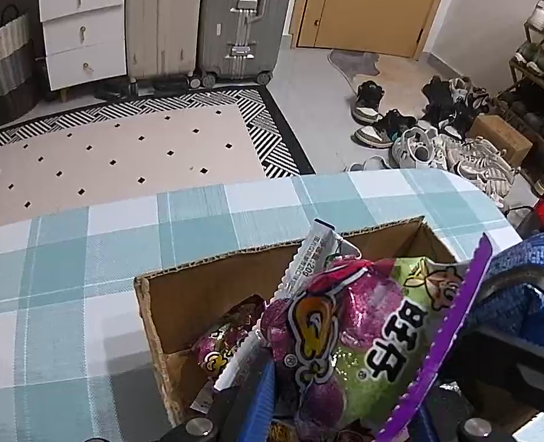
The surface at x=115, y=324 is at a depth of 32.0 centimetres.
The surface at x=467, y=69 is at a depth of 204.7 centimetres.
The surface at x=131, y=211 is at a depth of 42.3 centimetres.
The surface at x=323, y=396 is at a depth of 10.4 centimetres.
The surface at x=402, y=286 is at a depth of 10.4 centimetres.
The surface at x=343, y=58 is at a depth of 217.3 centimetres.
